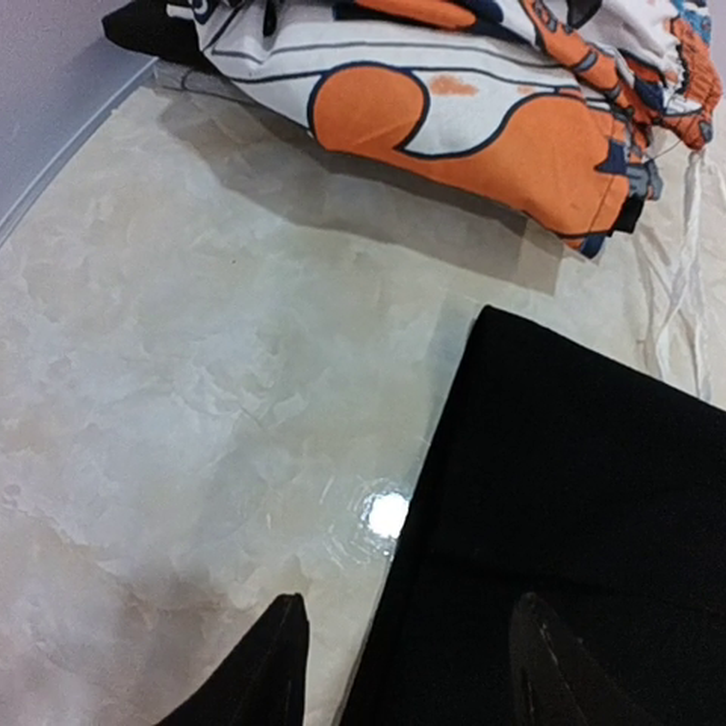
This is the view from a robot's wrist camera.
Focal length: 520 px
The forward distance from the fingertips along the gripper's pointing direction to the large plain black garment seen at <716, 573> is 6.5 centimeters.
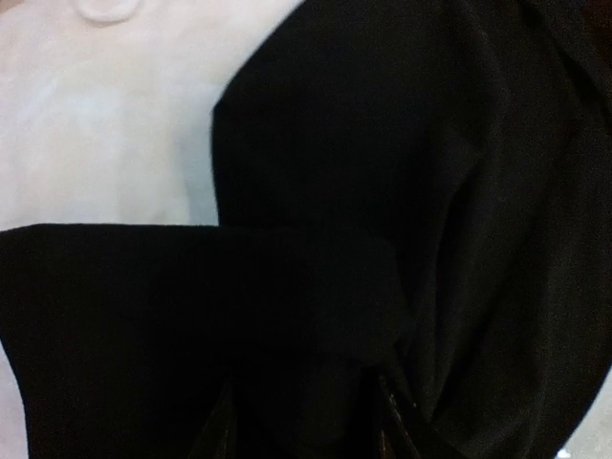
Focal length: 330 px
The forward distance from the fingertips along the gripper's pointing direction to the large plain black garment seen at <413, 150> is 5.7 centimeters.
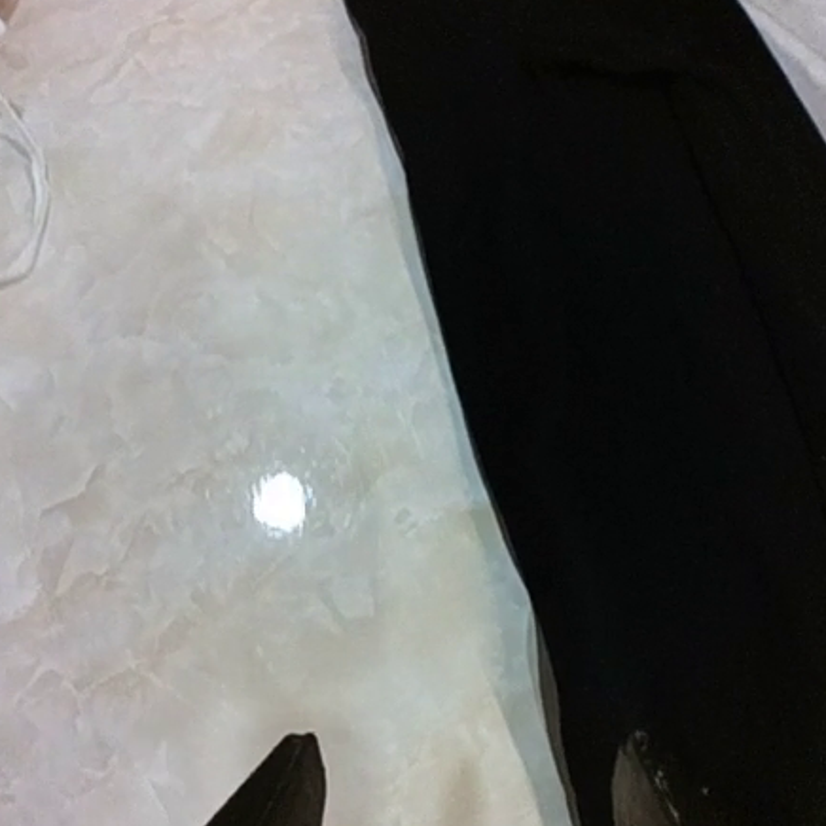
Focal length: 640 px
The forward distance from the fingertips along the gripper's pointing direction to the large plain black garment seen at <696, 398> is 18.1 centimeters.
